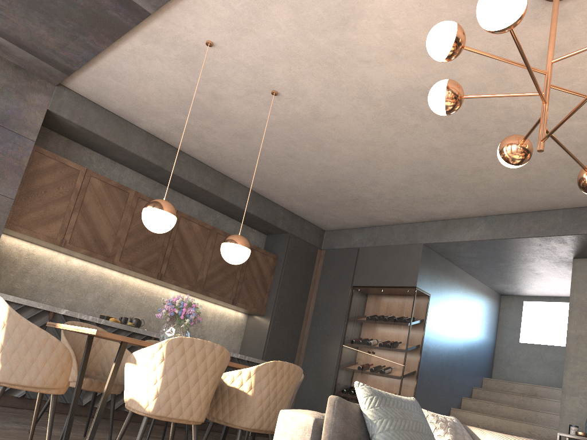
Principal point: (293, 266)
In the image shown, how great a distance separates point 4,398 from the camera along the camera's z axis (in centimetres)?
450

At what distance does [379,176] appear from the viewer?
545 cm

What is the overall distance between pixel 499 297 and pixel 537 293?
593 millimetres

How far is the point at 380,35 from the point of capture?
133 inches

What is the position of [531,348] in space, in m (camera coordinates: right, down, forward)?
(3.48, 1.20, 7.39)

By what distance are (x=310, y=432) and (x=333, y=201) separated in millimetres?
4398

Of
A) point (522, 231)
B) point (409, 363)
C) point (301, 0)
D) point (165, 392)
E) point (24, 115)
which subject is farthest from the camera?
point (409, 363)

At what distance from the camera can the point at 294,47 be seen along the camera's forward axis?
370cm

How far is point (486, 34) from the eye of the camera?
125 inches

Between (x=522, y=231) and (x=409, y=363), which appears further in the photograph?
(x=409, y=363)

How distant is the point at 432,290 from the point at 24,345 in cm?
498

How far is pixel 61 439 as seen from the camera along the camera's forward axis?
10.9 ft

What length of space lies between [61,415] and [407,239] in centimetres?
443

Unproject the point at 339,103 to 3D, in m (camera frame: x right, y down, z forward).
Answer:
(0.39, -1.37, 4.28)

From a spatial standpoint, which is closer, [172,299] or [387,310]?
[172,299]

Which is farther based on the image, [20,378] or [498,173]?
[498,173]

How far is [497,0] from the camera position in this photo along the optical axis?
196 centimetres

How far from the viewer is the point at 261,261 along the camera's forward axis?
6.92 m

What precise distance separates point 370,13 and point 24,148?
11.1ft

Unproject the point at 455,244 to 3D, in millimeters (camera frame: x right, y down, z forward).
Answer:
(1968, -261, 6153)

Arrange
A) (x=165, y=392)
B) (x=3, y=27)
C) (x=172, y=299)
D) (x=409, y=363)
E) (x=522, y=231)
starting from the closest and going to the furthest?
(x=165, y=392) < (x=172, y=299) < (x=3, y=27) < (x=522, y=231) < (x=409, y=363)

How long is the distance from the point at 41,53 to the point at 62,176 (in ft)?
3.87

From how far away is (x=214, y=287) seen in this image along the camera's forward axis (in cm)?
636
